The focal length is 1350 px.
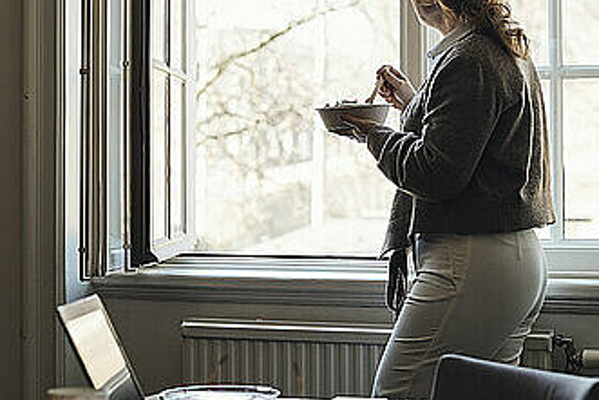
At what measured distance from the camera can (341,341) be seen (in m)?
3.22

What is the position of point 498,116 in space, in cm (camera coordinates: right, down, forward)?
(39, -17, 267)

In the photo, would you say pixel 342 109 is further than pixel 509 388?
Yes

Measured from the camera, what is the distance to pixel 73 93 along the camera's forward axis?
11.0 feet

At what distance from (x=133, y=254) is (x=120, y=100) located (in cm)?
39

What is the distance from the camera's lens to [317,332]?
323cm

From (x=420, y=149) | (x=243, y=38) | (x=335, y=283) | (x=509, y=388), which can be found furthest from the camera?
(x=243, y=38)

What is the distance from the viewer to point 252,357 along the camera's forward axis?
10.8 ft

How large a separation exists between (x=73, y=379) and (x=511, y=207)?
4.19 ft

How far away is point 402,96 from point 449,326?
0.65m

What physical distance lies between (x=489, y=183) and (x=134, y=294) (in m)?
1.08

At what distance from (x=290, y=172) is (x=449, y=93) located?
1.94 meters

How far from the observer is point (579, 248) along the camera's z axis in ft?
10.9

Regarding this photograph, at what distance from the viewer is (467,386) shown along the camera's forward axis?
7.29 feet

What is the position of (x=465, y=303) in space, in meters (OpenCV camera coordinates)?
(0.33, 0.20, 2.69)

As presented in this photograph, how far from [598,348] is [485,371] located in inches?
38.3

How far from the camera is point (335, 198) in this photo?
458 centimetres

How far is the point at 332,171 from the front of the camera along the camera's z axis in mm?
4577

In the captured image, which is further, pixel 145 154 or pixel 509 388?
pixel 145 154

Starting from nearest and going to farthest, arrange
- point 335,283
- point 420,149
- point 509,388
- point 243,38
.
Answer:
point 509,388 → point 420,149 → point 335,283 → point 243,38

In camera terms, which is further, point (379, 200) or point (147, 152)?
point (379, 200)

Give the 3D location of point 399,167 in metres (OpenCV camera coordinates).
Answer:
(0.20, -0.07, 2.71)

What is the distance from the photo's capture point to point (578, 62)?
10.9 ft
